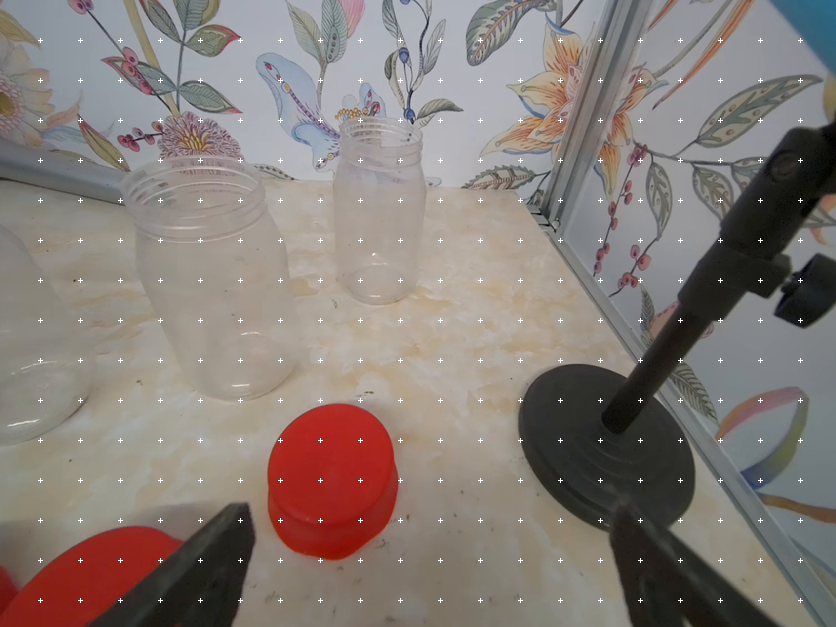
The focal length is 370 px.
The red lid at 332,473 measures 6.5 cm across.
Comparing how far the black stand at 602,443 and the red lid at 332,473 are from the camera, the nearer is the red lid.
